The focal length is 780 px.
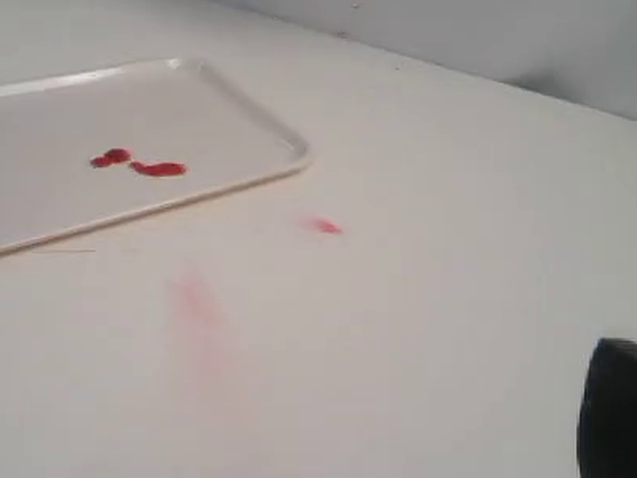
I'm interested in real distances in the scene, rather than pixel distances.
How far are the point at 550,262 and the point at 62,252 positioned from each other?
0.293 metres

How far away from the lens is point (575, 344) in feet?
1.437

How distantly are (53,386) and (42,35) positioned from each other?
0.424 meters

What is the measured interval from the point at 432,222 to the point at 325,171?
86mm

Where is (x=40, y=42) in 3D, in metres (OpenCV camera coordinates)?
(-0.242, -0.172, 0.664)

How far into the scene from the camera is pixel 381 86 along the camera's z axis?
69.2cm

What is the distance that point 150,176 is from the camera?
0.510 m

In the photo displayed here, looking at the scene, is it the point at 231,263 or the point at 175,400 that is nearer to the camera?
the point at 175,400

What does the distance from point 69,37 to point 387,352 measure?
1.451 feet

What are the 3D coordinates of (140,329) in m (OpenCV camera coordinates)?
(-0.090, 0.046, 0.393)

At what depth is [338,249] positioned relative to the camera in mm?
477

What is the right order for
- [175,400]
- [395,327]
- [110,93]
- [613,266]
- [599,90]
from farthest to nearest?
1. [599,90]
2. [110,93]
3. [613,266]
4. [395,327]
5. [175,400]

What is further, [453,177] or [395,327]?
[453,177]

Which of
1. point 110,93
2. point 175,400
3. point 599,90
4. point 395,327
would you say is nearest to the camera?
point 175,400

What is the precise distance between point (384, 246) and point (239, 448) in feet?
0.606

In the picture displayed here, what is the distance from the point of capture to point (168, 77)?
640 mm

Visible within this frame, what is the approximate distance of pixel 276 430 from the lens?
13.95 inches

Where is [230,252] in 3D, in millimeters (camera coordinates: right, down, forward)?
(-52, 8, 458)

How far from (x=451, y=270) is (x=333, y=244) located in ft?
0.233

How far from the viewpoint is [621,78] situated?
69.2 cm

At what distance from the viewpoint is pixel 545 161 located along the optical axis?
61.5 cm

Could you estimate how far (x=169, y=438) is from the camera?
13.41 inches

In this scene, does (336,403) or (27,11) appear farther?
(27,11)
